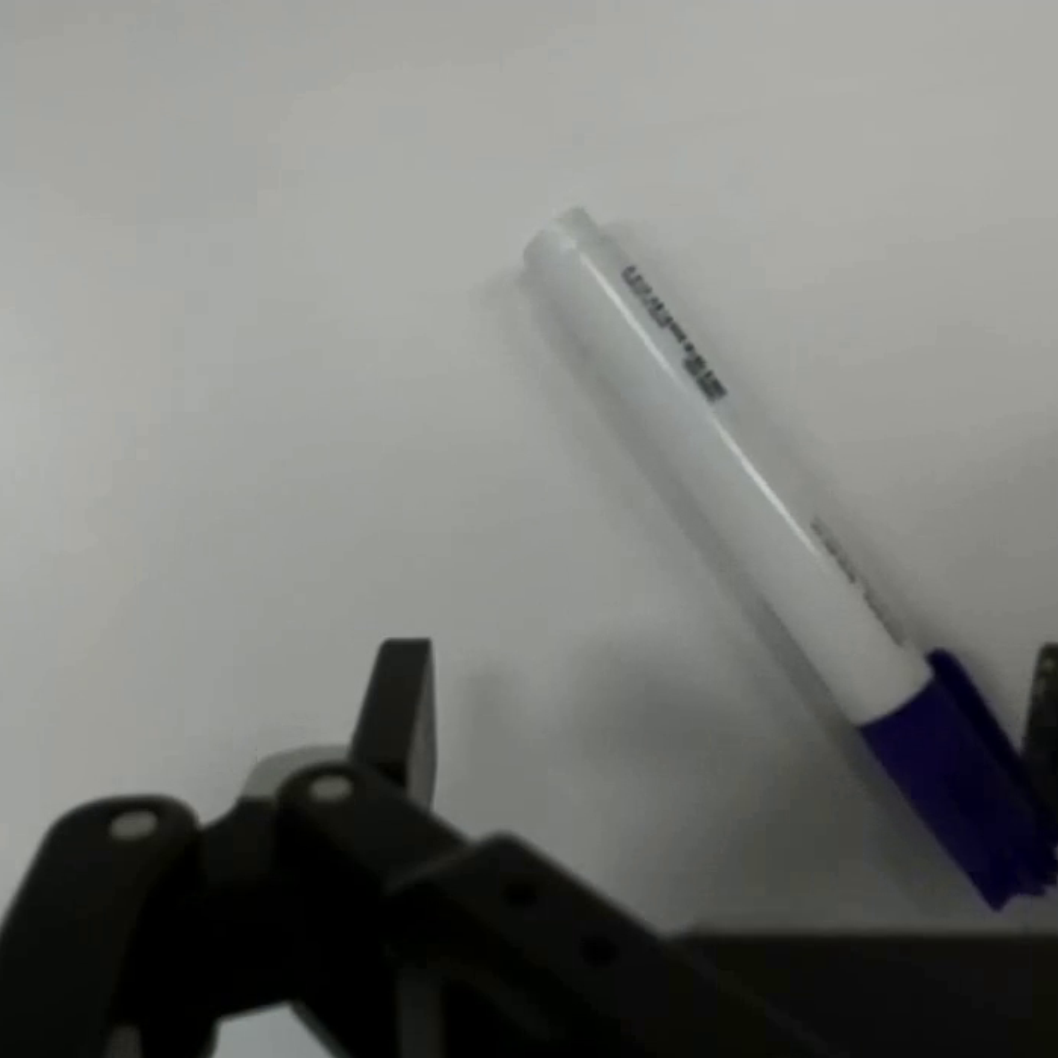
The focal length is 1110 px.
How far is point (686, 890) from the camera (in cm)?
19.6
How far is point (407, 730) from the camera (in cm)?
13.0
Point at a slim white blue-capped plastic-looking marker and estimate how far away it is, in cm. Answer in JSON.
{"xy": [910, 701], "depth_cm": 17.6}
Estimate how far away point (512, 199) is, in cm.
19.2
